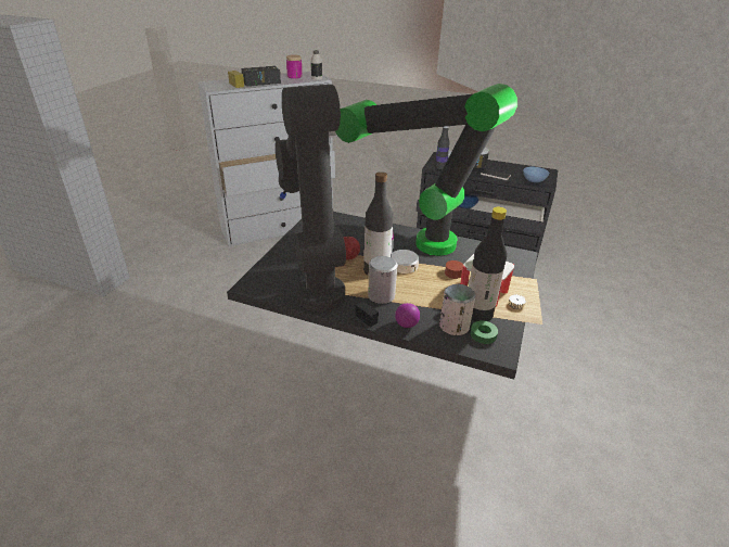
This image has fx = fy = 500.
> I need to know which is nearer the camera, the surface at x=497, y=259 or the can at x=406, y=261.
the surface at x=497, y=259
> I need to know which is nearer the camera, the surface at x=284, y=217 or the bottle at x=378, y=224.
the bottle at x=378, y=224
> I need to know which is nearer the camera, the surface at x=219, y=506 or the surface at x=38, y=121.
the surface at x=219, y=506
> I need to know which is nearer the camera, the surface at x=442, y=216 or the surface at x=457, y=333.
the surface at x=457, y=333
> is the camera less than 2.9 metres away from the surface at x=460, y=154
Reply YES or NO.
YES
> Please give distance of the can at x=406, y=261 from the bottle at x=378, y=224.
0.17 metres
